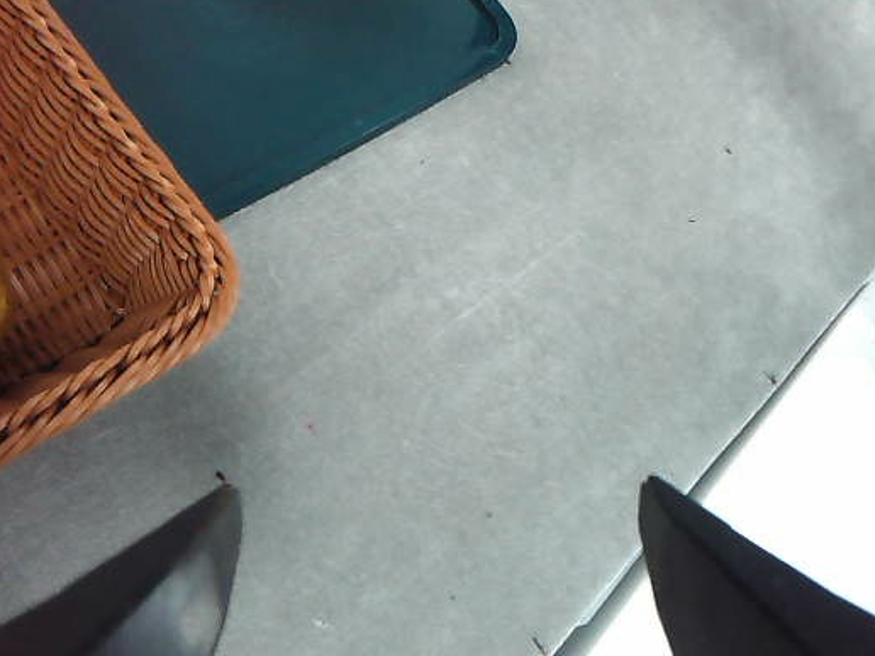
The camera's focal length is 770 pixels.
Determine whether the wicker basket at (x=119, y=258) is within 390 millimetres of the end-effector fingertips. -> yes
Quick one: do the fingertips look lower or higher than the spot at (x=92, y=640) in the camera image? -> higher
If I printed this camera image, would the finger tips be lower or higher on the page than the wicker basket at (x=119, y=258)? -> lower
